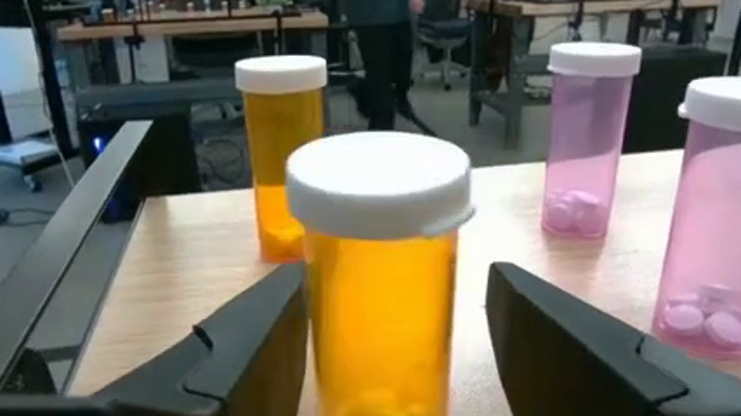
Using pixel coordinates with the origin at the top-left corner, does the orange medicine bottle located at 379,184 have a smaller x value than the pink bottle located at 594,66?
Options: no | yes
yes
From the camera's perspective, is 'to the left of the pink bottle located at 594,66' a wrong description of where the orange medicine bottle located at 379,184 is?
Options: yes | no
no
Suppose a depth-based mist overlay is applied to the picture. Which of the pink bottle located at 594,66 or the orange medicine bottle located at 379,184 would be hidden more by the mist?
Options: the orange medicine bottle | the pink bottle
the pink bottle
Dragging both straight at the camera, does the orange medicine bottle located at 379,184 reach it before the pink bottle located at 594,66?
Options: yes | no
yes
